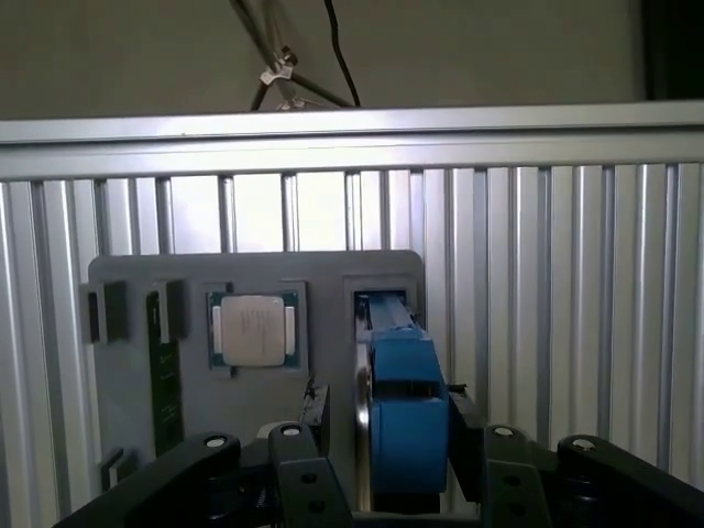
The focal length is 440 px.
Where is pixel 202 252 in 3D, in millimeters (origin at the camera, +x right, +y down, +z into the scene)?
(-92, -11, 269)

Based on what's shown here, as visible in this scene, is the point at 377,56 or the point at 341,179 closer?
the point at 341,179

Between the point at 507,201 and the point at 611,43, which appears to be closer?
the point at 507,201

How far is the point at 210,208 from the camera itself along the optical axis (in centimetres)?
26.9

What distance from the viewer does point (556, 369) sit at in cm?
27.7

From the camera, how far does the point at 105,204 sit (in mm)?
272

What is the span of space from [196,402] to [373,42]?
964 mm

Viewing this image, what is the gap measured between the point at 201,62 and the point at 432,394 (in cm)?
114.1

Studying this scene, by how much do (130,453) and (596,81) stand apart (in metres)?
1.17

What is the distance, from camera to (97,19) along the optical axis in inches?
41.46

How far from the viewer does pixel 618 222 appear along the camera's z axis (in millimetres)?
273

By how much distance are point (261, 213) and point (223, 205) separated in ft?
0.08

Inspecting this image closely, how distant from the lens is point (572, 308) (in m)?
0.28

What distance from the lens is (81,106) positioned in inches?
41.93

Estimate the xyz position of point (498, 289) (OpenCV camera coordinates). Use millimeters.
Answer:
(93, 12, 274)

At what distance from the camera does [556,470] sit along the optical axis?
0.344 feet

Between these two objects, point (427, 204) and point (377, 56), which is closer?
point (427, 204)

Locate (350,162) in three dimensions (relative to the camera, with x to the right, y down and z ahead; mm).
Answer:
(-1, -66, 268)

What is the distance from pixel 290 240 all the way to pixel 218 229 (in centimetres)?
4.5

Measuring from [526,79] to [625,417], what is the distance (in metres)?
0.93

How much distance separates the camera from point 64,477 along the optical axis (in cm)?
27.9
